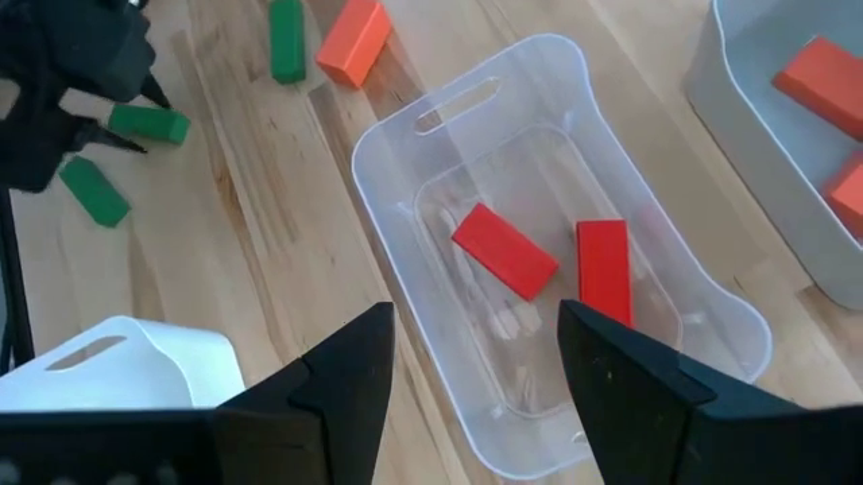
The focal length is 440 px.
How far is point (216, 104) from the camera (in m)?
0.380
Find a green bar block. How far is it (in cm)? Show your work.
Pixel: (105, 206)
Edge pixels: (81, 203), (107, 180)
Size in the image = sqrt((107 - 81)^2 + (203 - 180)^2) = 35 px
Physical size ≈ 3.0 cm
Distance from the camera = focal length * physical size / size in the image = 440 * 3.0 / 35 = 37.7 cm
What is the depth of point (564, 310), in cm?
10.2
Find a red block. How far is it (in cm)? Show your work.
Pixel: (487, 236)
Edge pixels: (465, 220), (545, 284)
Size in the image = sqrt((545 - 465)^2 + (284 - 220)^2) = 102 px
Physical size ≈ 6.1 cm
Distance from the camera = focal length * physical size / size in the image = 440 * 6.1 / 102 = 26.3 cm
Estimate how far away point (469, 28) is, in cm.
33.5
